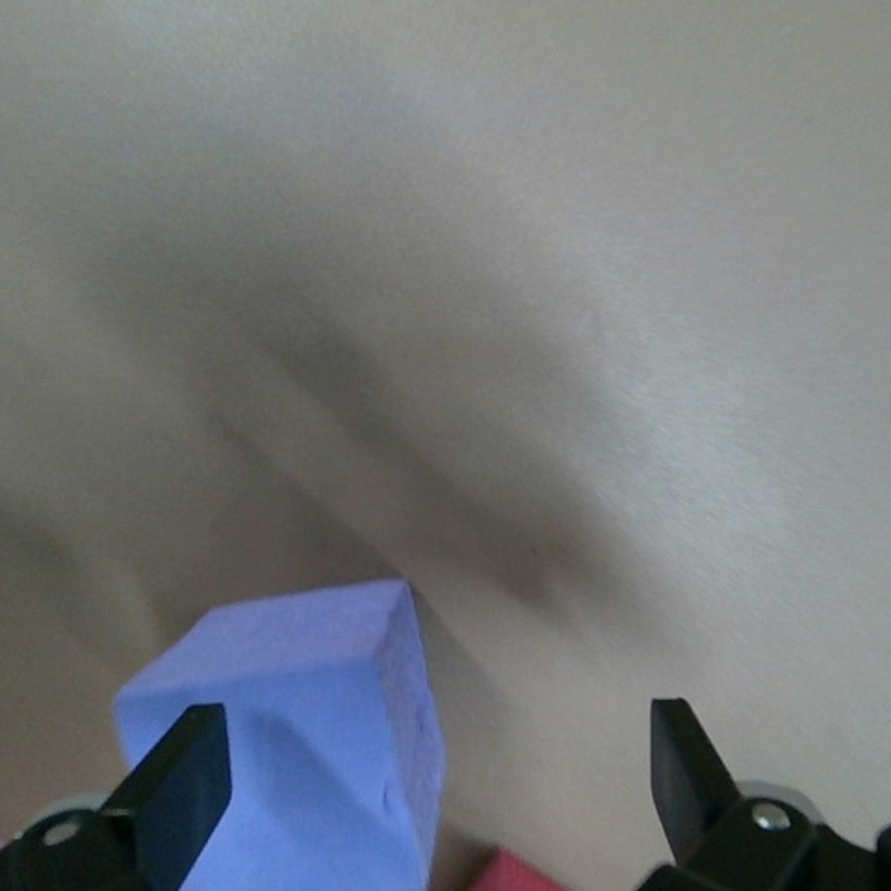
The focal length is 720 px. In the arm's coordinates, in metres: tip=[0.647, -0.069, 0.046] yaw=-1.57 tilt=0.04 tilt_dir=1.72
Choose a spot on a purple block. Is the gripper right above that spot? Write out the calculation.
Purple block: at (318, 676)
Going straight down, the gripper lands at: (456, 630)
Gap right in the image ~ -0.028 m
Gap up in the image ~ 0.010 m (measured in the arm's xy plane; from this camera angle, the point appears below the landing spot)
Image right, in the arm's axes = (cos(yaw), sin(yaw)) = (cos(-1.57), sin(-1.57)) = (0.001, -1.000)
Image up, in the arm's axes = (-sin(yaw), cos(yaw)) = (1.000, 0.001)
Move = gap right * image right + gap up * image up = -0.028 * (0.001, -1.000) + 0.010 * (1.000, 0.001) = (0.010, 0.028) m
Goal = tip + move = (0.647, -0.069) + (0.010, 0.028) = (0.657, -0.041) m
Length of the move = sqrt(0.010**2 + 0.028**2) = 0.030 m
Lined up (within 0.02 m)? 0.030 >= 0.02, so no
